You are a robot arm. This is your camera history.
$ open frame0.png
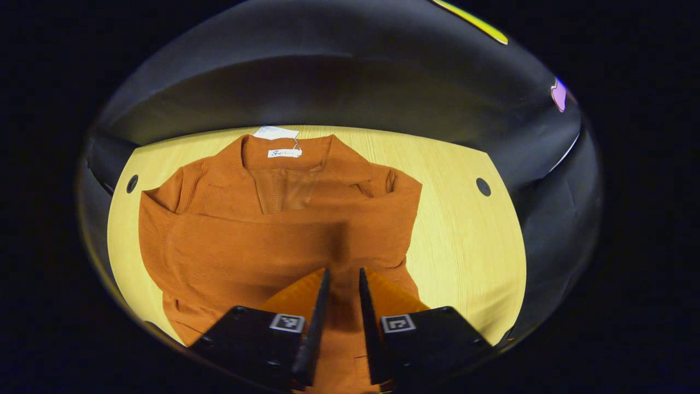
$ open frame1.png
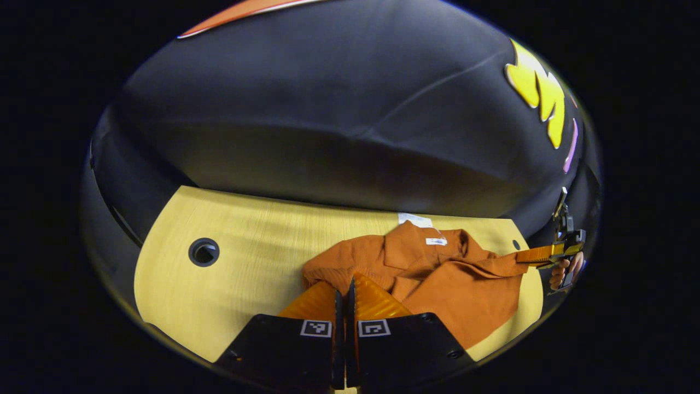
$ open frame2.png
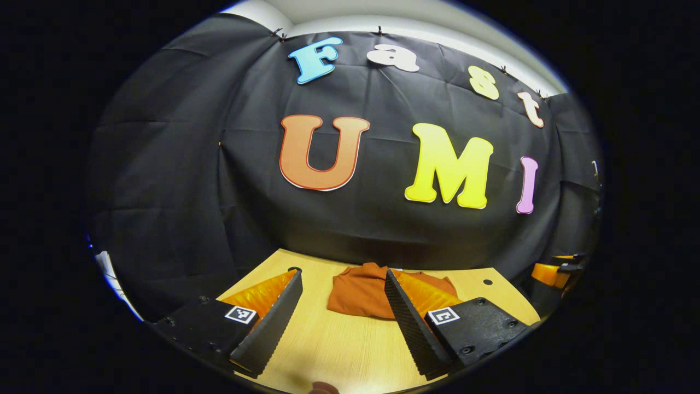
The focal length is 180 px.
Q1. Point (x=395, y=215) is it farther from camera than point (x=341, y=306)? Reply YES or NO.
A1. YES

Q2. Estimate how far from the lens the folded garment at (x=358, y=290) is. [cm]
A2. 51.0 cm

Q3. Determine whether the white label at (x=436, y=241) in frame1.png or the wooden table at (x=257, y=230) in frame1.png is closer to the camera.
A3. the wooden table

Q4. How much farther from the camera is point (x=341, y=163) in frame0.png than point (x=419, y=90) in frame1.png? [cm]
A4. 11.8 cm

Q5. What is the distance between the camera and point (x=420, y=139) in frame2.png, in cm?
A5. 51.6 cm

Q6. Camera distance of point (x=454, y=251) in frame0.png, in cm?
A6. 22.0 cm

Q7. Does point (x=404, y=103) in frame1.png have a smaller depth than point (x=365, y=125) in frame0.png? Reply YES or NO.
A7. YES

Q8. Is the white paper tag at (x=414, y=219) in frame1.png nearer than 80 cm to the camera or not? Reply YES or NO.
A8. YES

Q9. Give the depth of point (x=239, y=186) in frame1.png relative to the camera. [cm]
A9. 25.4 cm

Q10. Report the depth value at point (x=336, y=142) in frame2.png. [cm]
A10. 56.8 cm

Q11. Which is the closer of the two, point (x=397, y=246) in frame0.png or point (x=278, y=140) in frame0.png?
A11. point (x=397, y=246) in frame0.png

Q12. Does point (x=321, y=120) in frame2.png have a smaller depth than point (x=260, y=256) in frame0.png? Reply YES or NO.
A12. NO

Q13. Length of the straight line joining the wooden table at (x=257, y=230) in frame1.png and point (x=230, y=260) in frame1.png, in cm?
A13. 7.1 cm

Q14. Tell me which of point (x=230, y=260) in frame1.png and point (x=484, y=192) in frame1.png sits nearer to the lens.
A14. point (x=230, y=260) in frame1.png

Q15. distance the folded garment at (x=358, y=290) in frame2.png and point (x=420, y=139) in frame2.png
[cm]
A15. 60.4 cm

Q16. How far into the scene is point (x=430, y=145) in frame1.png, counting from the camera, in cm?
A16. 17.9 cm

